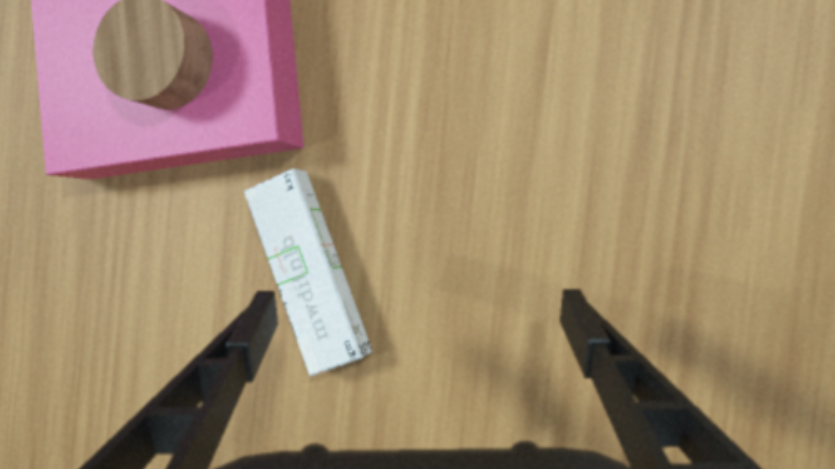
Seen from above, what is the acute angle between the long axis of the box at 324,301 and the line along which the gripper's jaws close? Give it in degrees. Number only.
69
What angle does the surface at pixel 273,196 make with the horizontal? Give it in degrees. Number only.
0
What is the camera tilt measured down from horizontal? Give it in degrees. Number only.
75
